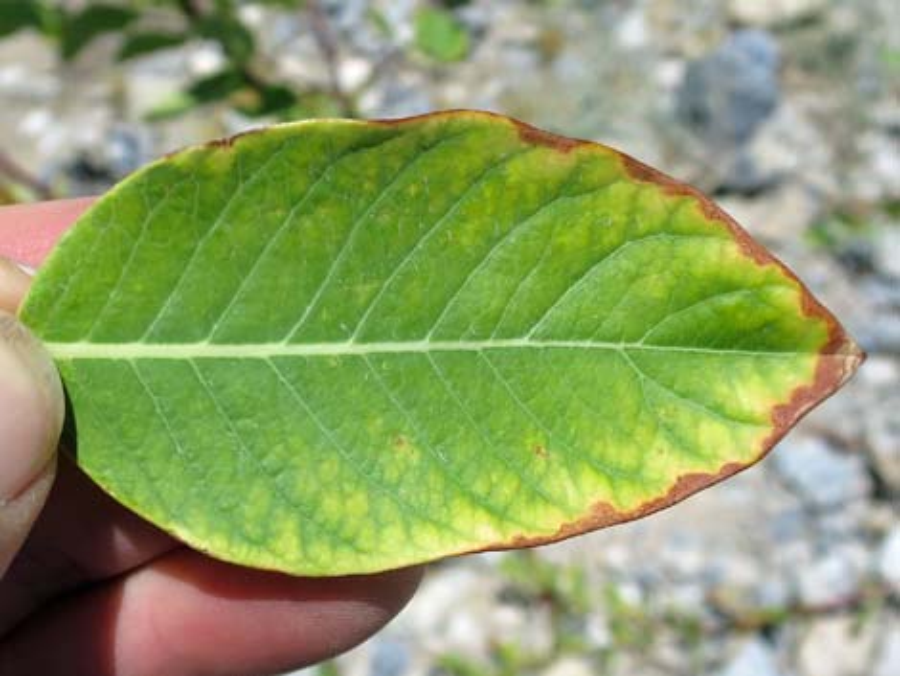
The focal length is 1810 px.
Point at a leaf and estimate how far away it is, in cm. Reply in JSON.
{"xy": [418, 341], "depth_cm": 15.3}
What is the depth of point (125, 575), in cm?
20.8
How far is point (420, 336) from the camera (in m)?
0.153
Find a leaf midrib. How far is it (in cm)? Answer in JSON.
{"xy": [345, 351], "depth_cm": 15.4}
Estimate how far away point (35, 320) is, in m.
0.155
